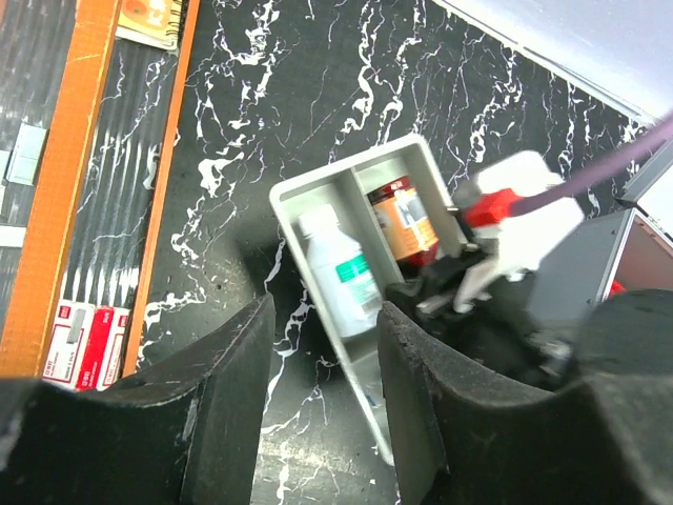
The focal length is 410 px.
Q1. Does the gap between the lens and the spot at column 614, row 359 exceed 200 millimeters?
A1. No

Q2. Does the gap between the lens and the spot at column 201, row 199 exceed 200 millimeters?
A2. Yes

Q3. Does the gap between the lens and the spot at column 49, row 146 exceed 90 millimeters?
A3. Yes

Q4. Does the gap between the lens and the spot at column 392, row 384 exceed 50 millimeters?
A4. Yes

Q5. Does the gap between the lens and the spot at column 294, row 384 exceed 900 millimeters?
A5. No

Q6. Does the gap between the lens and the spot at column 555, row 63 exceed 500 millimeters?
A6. Yes

